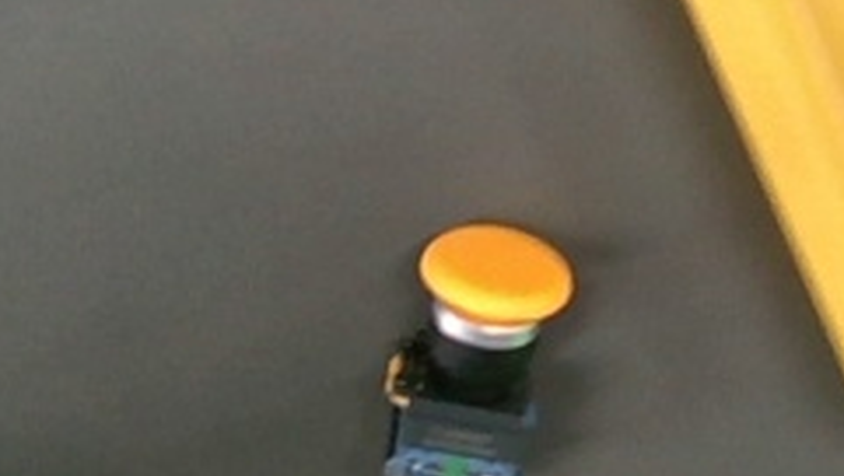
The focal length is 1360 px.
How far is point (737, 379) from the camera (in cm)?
39.0
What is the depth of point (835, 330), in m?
0.351
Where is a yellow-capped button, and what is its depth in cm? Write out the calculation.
Position in the image: (492, 274)
Edges: (422, 276), (572, 276)
Span in pixels = 572 - 422 = 150 px
Actual span ≈ 4.0 cm
Distance from the camera = focal length · actual span / span in pixels = 1360 · 4.0 / 150 = 36.3 cm
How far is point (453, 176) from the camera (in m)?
0.366
